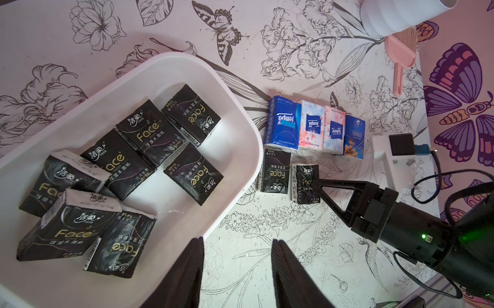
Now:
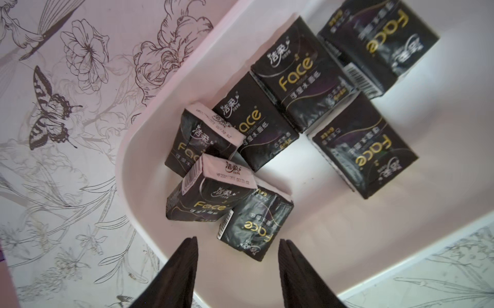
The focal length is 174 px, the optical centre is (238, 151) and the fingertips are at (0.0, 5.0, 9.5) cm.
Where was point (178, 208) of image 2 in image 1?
[35, 243]
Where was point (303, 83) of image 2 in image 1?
[153, 137]
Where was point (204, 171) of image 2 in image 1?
[67, 201]
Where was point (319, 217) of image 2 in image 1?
[178, 227]
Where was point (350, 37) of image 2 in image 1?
[179, 114]
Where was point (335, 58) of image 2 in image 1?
[173, 124]
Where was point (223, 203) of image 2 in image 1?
[88, 229]
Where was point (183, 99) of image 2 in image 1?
[49, 147]
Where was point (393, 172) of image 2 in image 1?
[211, 186]
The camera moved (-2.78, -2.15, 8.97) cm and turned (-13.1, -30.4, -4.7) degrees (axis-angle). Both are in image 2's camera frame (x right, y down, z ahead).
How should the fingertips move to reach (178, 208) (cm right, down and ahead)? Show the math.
Match in image 1: (35, 243)
Lens distortion: small
With the camera's turn undone = (35, 243) rotated by (13.1, 30.4, 4.7) degrees = (181, 169)
Parallax in y = 169 - 208 = -39 px
Pixels from centre = 169 - 151 = 18 px
Depth = (focal length × move down - pixels from centre × move ahead) / parallax = (174 × (-2.15) - 18 × 8.97) / (-39) = (-374.1 - 161.46) / (-39) = -535.56 / (-39) = 13.7 cm
Right of the camera ≈ -4.7 cm
Down from the camera ≈ 4.2 cm
From the fingertips = (right, down, depth) - fingertips = (-4.7, 4.2, 13.7) - (0.0, 5.0, 9.5) = (-4.7, -0.8, 4.2) cm
If I closed now, would that point be between the fingertips? no
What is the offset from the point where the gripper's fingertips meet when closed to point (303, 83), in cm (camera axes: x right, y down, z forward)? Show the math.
Match in image 1: (153, 137)
Lens distortion: small
With the camera's turn undone = (153, 137) rotated by (13.1, 30.4, 4.7) degrees = (253, 95)
Parallax in x = 253 - 303 = -50 px
Pixels from centre = 253 - 238 = 15 px
Depth = (focal length × move right - pixels from centre × move ahead) / parallax = (174 × (-2.78) - 15 × 8.97) / (-50) = (-483.72 - 134.55) / (-50) = -618.27 / (-50) = 12.4 cm
Right of the camera ≈ 4.6 cm
Down from the camera ≈ -4.6 cm
From the fingertips = (right, down, depth) - fingertips = (4.6, -4.6, 12.4) - (0.0, 5.0, 9.5) = (4.6, -9.6, 2.9) cm
If I closed now, would that point be between the fingertips? no
